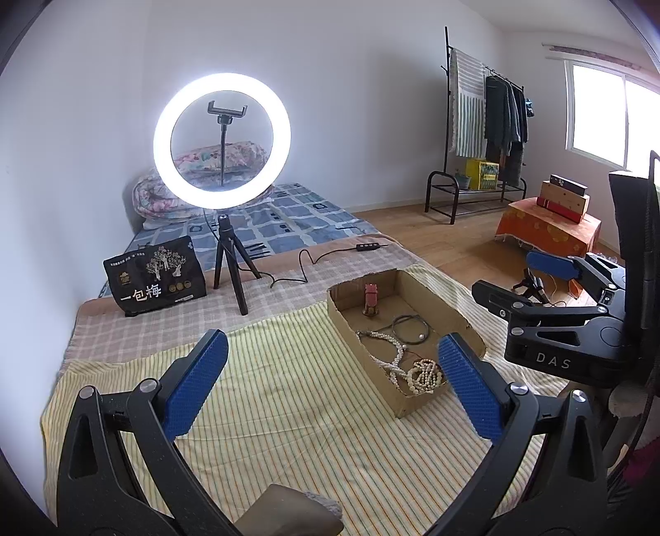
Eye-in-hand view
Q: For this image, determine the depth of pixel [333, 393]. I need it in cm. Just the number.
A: 33.2
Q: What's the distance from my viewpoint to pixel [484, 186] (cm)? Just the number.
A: 194.9
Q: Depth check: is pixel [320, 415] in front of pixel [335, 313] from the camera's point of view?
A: yes
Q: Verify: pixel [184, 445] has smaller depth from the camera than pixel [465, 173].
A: yes
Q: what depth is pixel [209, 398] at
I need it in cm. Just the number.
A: 31.0
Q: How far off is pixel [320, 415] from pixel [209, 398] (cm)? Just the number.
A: 16.8
